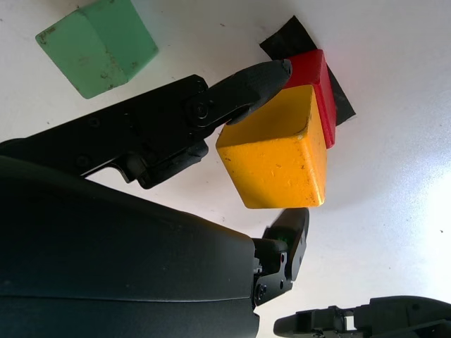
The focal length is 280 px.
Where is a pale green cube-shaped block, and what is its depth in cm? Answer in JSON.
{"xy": [96, 44], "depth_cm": 16.6}
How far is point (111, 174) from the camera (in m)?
0.337
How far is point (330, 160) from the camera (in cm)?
25.0
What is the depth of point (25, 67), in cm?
25.3
